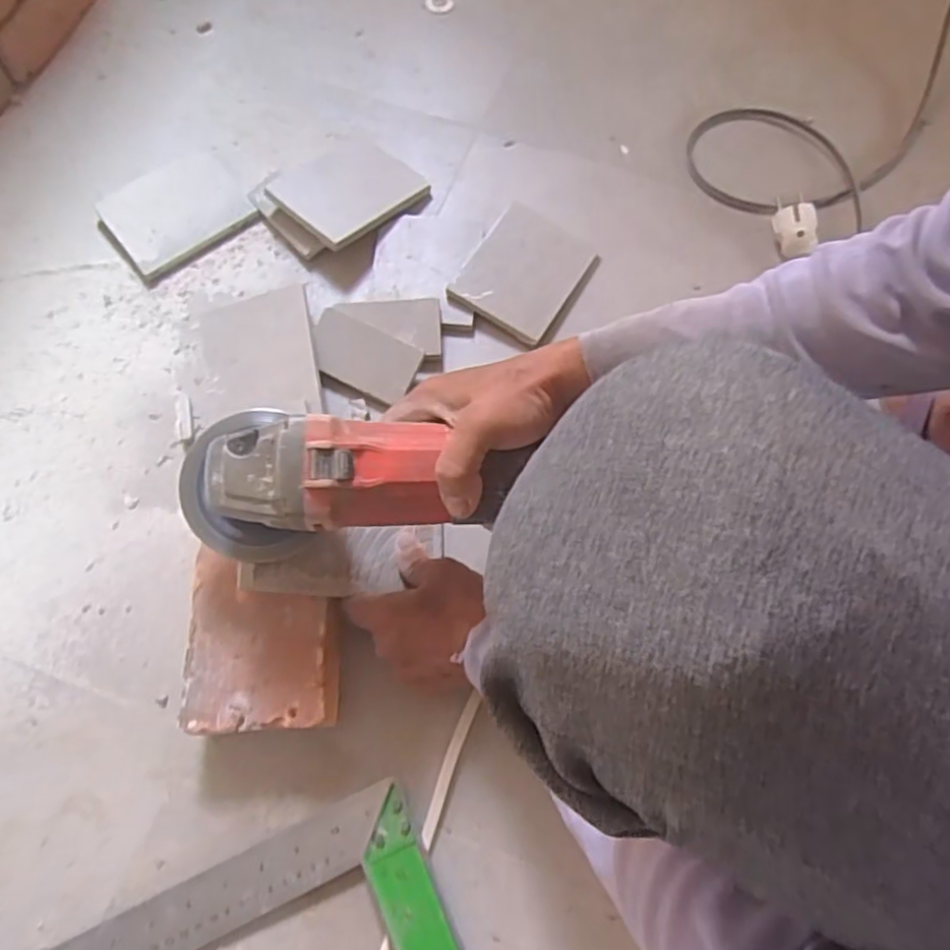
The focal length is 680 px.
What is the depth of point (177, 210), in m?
0.625
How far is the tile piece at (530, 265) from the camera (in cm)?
61.6
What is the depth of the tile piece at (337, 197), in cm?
63.6
